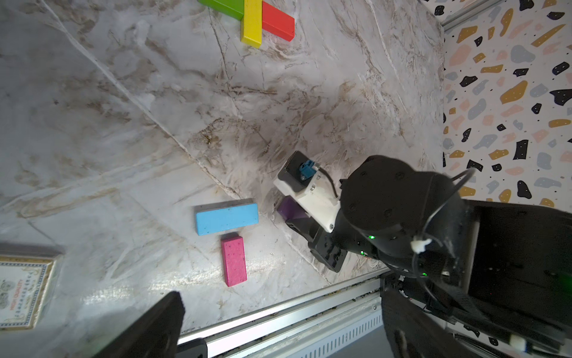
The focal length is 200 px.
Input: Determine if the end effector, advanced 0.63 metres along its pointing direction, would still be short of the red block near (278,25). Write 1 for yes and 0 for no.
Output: 0
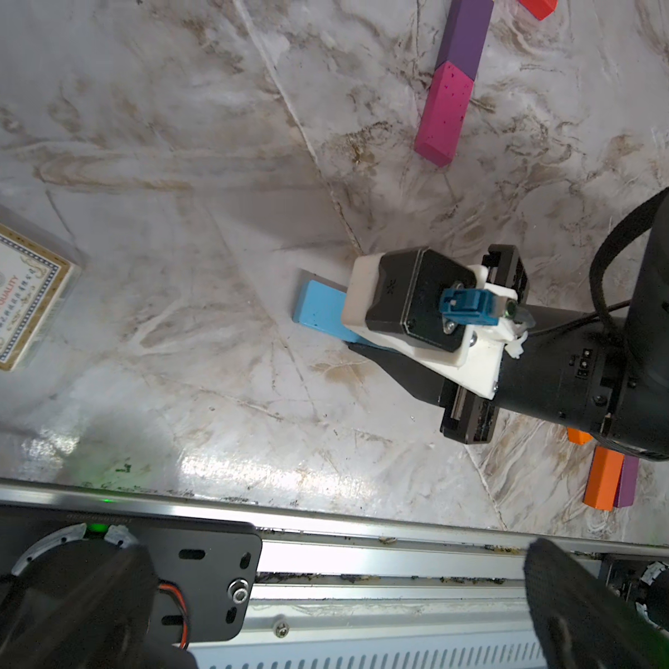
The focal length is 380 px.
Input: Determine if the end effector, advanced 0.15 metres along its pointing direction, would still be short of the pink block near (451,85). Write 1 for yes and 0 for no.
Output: 1
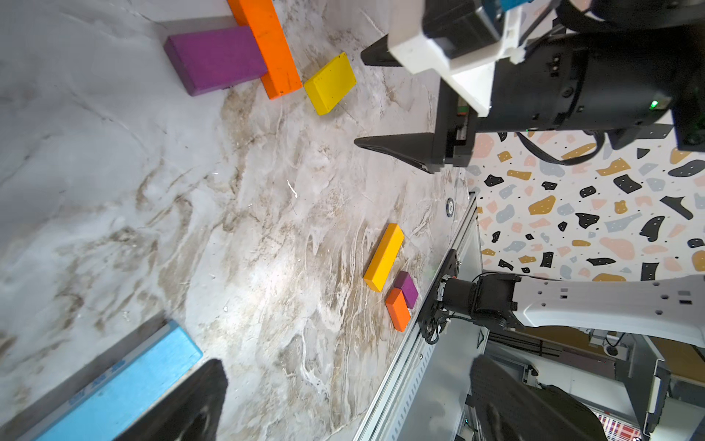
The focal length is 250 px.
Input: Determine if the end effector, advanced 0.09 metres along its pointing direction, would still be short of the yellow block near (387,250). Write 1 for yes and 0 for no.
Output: 1
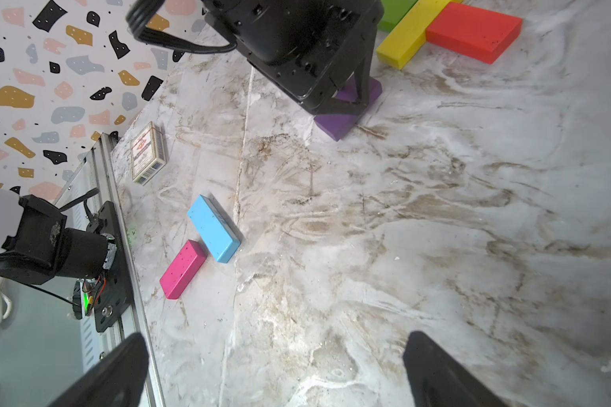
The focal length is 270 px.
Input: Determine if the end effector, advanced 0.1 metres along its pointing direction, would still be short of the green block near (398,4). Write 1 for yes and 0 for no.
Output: 1
